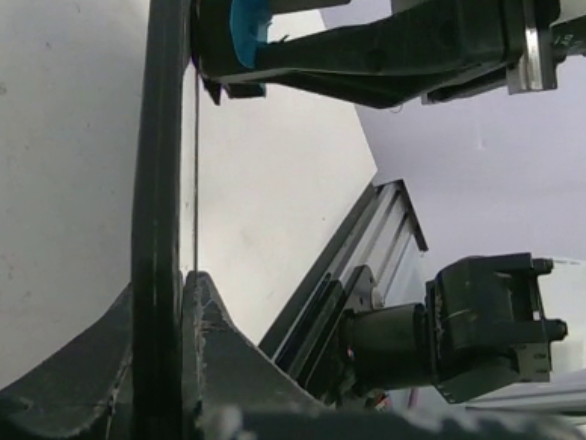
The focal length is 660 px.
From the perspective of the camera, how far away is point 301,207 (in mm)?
525

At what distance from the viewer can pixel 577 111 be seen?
697 millimetres

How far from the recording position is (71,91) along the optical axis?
1.006 feet

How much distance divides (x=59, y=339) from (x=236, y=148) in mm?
217

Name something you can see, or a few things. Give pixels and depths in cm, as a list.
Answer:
- eraser [237,18]: 23.9 cm

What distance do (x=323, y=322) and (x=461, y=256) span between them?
1.127ft

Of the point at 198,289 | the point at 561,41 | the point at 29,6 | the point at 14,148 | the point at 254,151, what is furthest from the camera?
the point at 254,151

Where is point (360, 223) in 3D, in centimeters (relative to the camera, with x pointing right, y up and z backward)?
(6.2, -0.3, -64.9)

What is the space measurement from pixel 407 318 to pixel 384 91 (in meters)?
0.262

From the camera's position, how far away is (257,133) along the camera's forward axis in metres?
0.484

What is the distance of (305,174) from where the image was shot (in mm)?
551

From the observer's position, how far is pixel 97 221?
30.2 cm

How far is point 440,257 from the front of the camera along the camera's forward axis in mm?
811

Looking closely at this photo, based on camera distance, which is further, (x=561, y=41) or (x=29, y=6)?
(x=29, y=6)

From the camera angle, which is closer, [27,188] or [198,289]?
[198,289]

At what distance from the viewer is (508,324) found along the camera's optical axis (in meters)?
0.442

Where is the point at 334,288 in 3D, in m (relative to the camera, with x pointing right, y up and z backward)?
(0.031, -0.055, -0.539)

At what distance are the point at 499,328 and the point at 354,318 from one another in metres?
0.116
